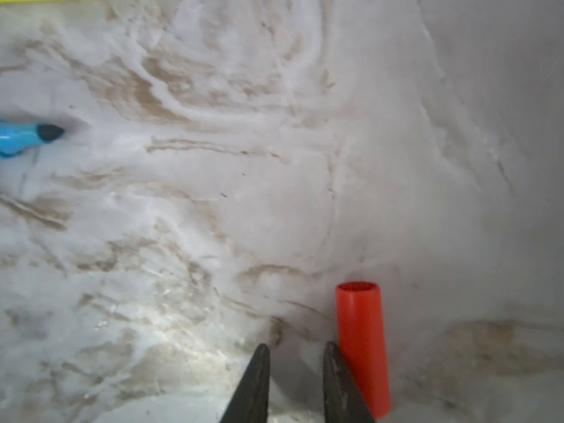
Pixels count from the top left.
The estimated depth of the spot at pixel (481, 400) from the camera is 8.9cm.
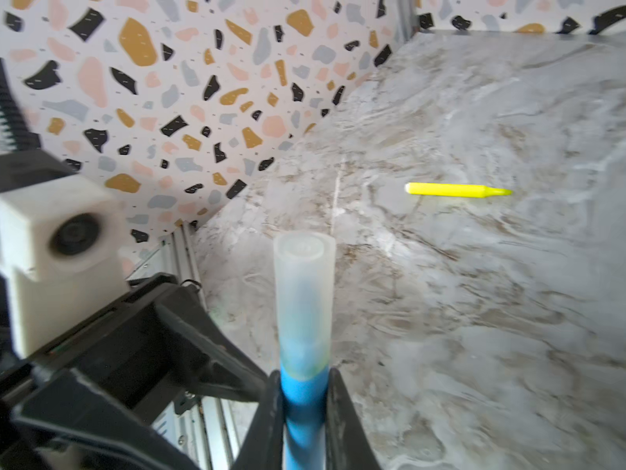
The estimated depth of the spot at pixel (435, 304) from the camera is 30.1cm.
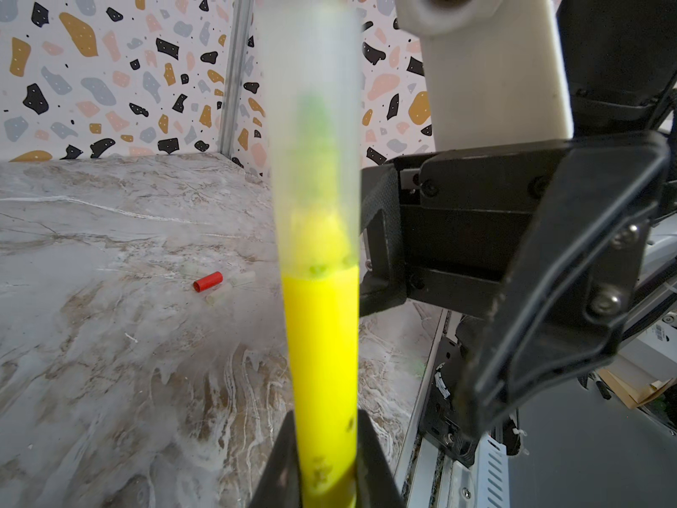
The estimated depth of the spot at pixel (386, 20) from the camera is 60.5cm.
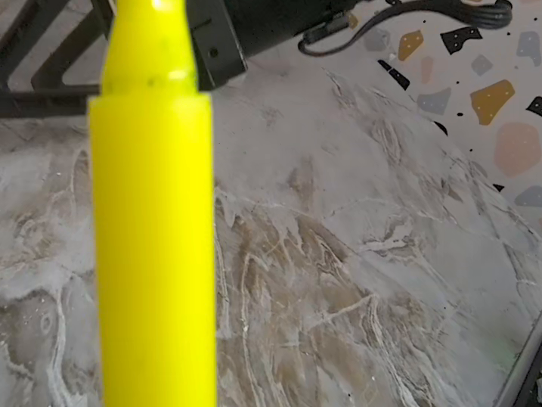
The estimated depth of the spot at pixel (245, 156) from the camera is 38.7cm.
